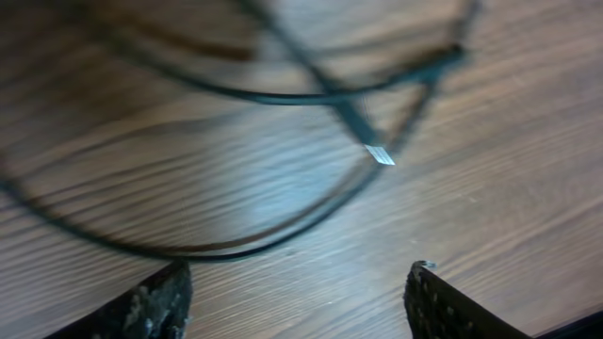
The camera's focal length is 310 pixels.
- pixel (201, 231) depth (from camera): 6 in
- pixel (62, 39) depth estimate: 4 in
- pixel (372, 206) distance from lens: 6 in
- depth of pixel (582, 203): 8 in
- less depth (pixel (569, 261) vs pixel (202, 76)): Pixel (202, 76)
- distance between pixel (582, 203) and pixel (372, 206): 6 in
- distance from camera to pixel (179, 153): 5 in
